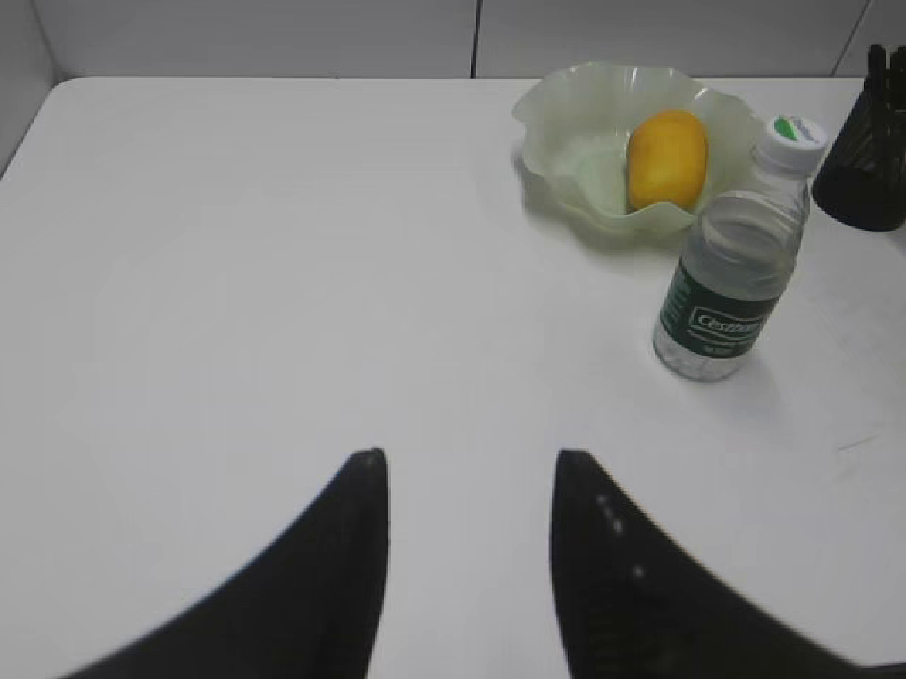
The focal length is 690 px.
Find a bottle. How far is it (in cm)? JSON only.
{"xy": [738, 262], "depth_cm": 37.9}
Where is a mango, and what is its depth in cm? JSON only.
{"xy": [668, 147], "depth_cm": 54.1}
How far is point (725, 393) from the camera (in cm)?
44.1
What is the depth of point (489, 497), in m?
0.381
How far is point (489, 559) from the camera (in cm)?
35.8
